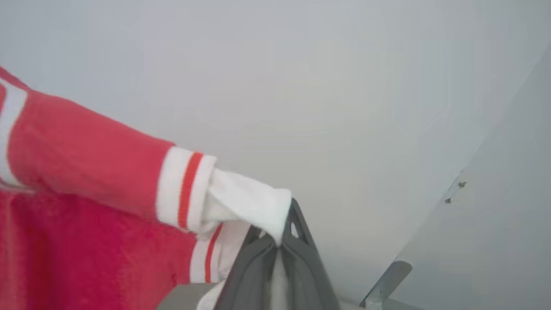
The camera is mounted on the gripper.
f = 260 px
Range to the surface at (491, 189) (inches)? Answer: That's 14.6 inches.
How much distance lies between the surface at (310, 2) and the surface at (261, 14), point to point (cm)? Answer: That's roughly 4.9 centimetres.
